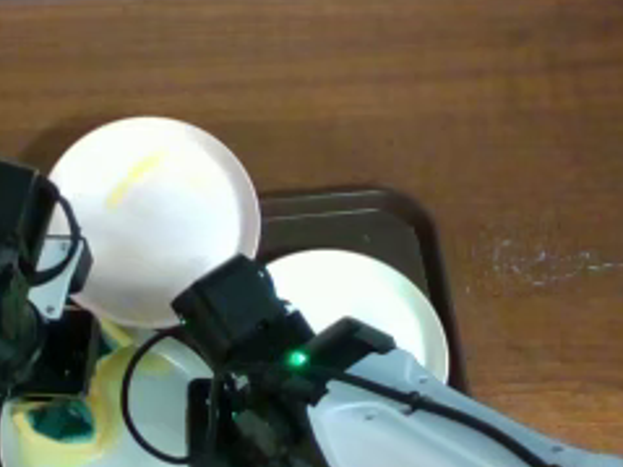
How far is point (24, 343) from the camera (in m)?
0.798
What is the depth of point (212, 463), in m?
0.820
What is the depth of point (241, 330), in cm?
71.2
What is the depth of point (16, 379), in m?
0.827
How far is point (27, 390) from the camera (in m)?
0.845
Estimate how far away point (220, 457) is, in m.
0.821
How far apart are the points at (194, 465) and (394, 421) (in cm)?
25.1
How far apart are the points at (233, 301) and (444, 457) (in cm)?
20.2
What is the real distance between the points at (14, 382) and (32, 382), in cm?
1.6
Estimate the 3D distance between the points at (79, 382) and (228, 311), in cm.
16.2
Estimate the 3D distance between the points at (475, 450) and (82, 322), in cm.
37.0
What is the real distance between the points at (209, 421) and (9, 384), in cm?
14.3
